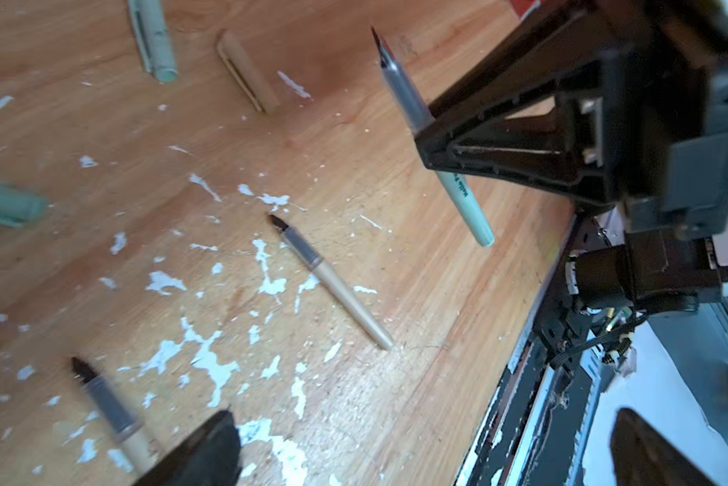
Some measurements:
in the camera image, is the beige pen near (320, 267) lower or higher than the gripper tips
higher
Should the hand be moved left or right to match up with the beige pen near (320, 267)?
left
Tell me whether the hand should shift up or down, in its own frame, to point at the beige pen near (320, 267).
down
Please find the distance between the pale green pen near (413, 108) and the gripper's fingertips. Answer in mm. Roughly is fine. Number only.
109
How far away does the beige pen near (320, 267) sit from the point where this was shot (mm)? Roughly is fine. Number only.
264
